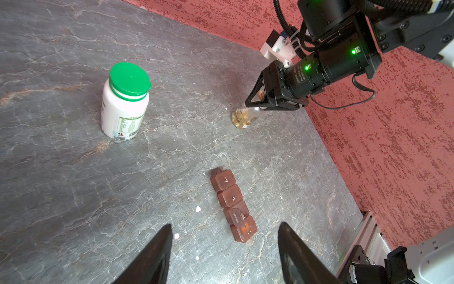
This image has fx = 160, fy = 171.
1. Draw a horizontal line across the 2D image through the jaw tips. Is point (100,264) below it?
yes
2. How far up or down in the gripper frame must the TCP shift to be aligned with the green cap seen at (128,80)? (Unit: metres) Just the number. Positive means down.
-0.065
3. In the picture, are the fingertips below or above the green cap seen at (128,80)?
below
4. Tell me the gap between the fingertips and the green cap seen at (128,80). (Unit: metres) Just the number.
0.176
